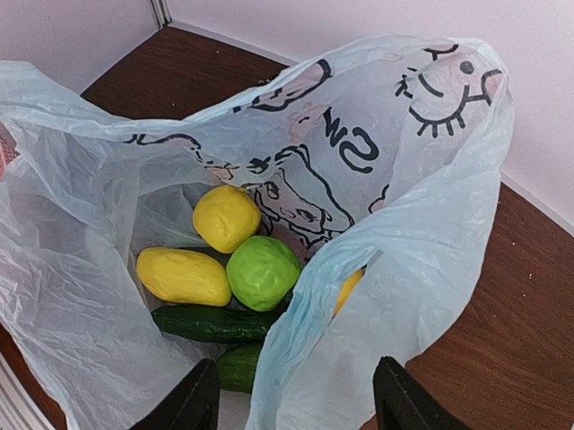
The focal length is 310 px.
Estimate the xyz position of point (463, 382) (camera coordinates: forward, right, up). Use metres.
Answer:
(0.307, 0.221, -0.219)

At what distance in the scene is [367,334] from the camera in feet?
0.399

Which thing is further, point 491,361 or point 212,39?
point 212,39

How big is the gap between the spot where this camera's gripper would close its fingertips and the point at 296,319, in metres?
0.037

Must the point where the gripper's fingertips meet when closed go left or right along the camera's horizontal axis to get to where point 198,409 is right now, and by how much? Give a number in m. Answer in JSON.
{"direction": "left", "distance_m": 0.029}

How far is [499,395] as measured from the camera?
295 millimetres

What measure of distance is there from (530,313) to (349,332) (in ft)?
1.344

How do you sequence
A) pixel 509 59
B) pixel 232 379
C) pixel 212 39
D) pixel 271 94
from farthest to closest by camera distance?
pixel 212 39, pixel 509 59, pixel 232 379, pixel 271 94

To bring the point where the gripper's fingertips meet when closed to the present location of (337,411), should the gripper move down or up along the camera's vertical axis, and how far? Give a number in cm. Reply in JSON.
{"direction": "down", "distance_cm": 3.7}

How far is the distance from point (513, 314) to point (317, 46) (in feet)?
1.762

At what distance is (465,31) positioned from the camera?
31.3cm

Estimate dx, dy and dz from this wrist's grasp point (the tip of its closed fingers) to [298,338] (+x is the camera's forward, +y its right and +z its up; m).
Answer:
(0.033, 0.001, 0.000)

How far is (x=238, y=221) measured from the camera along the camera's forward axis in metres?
0.320

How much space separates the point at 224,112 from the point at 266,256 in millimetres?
200

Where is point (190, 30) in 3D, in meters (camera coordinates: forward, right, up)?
(0.579, -0.229, 0.413)

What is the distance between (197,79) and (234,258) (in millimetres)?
371

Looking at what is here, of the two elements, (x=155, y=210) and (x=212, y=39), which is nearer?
(x=155, y=210)

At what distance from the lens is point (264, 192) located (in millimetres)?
327

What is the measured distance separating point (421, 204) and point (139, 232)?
34.8 centimetres

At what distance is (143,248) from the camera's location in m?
0.350

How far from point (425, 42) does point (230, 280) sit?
0.899 ft

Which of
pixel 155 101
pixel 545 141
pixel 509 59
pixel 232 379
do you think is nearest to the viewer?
pixel 232 379

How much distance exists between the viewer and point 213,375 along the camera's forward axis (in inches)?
3.68

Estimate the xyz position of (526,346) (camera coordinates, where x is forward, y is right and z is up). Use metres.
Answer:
(0.321, 0.342, -0.194)

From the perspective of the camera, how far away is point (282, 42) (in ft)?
1.690

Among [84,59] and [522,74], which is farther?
[84,59]

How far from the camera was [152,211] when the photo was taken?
36.6 centimetres
